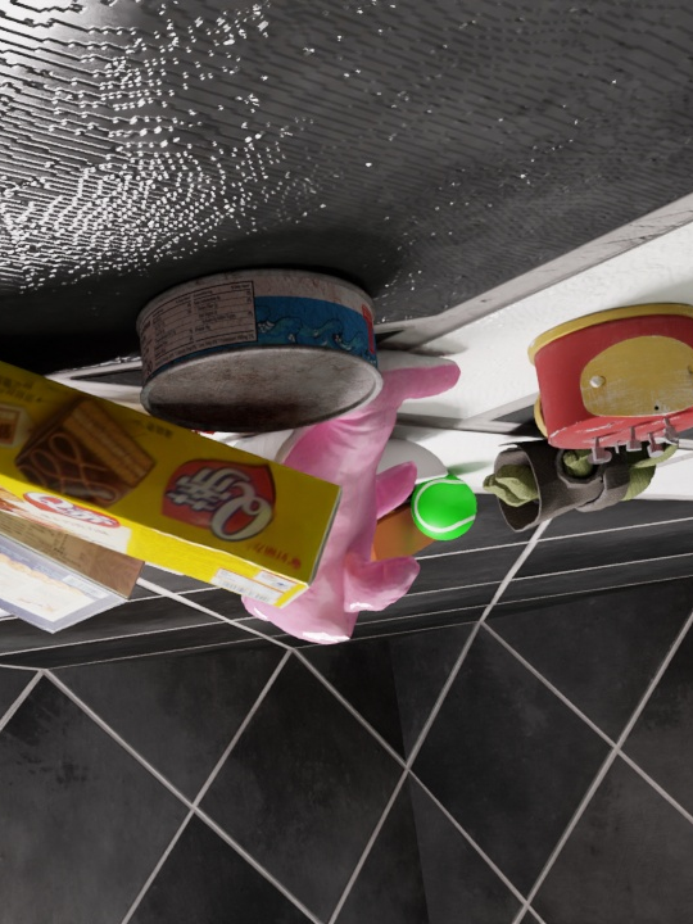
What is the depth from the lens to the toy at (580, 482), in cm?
104.0
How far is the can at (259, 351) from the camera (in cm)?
63.7
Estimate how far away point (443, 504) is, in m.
1.135
